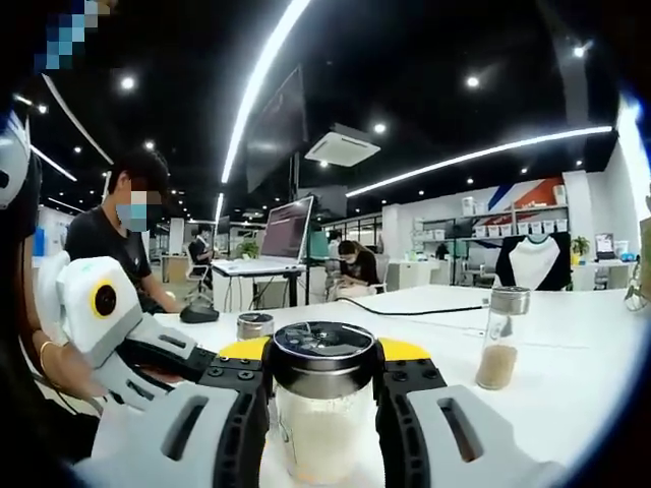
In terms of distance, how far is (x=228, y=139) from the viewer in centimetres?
320.9

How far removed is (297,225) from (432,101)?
2.84 m

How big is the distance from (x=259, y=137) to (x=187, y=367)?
100.6 centimetres

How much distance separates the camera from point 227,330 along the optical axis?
15.36 inches

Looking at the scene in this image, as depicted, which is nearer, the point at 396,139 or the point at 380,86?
the point at 380,86

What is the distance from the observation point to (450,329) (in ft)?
1.23

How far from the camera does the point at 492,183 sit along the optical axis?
3.88 m

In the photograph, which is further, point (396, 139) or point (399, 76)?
point (396, 139)

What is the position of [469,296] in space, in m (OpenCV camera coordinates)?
(0.553, 0.198, 0.657)

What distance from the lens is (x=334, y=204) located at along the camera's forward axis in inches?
82.56

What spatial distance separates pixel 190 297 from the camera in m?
3.33

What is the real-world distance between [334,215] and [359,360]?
201.8cm

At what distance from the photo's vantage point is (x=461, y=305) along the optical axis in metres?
0.55

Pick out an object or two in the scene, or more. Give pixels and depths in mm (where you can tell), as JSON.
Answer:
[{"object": "seated person", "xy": [112, 244]}, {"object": "seasoning bottle", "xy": [323, 407], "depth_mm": 84}, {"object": "small jar", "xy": [254, 323], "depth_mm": 220}]

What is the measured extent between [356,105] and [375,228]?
3584 millimetres

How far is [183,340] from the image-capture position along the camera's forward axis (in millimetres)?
136

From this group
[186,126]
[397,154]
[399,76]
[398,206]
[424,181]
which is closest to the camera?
[399,76]

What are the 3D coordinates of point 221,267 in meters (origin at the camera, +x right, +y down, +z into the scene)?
(-0.322, 0.076, 0.623)
